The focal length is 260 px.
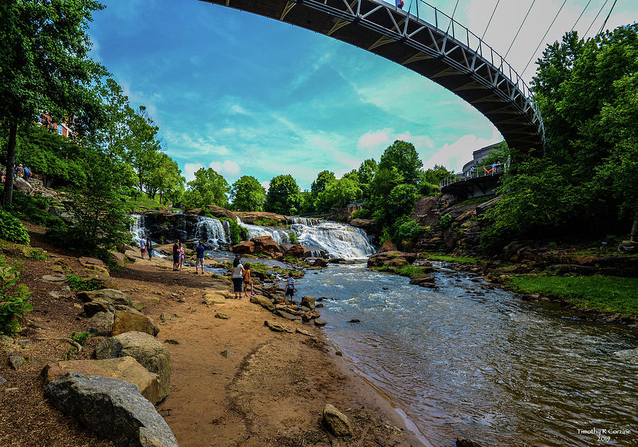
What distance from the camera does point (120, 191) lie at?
40.0 ft

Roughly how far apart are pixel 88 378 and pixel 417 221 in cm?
4738

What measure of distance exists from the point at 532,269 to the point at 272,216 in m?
38.6

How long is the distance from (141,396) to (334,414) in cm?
286

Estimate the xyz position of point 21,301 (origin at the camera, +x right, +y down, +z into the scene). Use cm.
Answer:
(-481, 126, 413)

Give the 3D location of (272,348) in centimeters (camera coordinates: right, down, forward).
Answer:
(-127, 341, 699)

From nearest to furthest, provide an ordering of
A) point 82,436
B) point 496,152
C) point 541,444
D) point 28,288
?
1. point 82,436
2. point 541,444
3. point 28,288
4. point 496,152

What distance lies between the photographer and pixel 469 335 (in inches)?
377

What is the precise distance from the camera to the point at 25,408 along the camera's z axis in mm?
2703

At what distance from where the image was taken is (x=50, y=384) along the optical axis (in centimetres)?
291

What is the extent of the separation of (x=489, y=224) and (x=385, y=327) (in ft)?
94.9

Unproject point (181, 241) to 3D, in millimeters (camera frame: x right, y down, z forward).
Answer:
(-18026, 2376, 33531)

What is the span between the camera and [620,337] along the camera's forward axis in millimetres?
9094

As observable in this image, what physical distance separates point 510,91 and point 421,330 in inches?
1296

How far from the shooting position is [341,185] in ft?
240

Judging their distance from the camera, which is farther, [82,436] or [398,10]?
[398,10]

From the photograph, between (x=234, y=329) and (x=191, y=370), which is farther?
(x=234, y=329)

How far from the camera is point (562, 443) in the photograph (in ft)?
14.9

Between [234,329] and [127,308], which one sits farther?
[234,329]

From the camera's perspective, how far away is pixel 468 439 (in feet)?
14.3

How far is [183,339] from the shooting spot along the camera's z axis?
6566 mm

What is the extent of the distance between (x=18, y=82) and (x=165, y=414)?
13.2 m

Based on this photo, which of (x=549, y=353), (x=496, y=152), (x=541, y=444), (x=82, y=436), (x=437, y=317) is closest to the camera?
(x=82, y=436)
